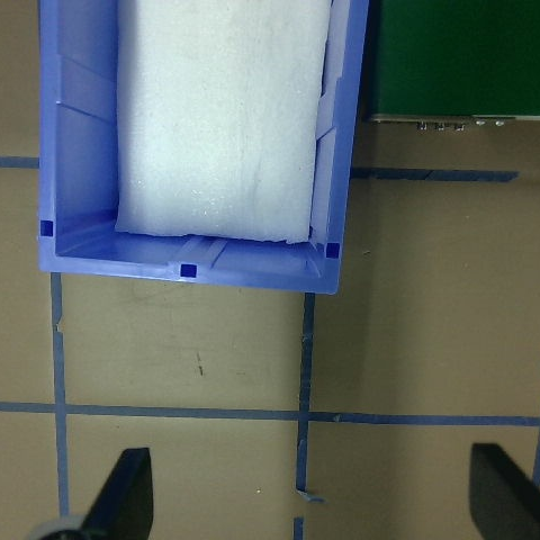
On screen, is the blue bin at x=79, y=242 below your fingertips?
no
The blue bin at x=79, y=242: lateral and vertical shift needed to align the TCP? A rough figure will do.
152 mm left and 53 mm up
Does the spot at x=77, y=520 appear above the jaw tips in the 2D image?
no
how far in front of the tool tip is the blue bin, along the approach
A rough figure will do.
230 mm
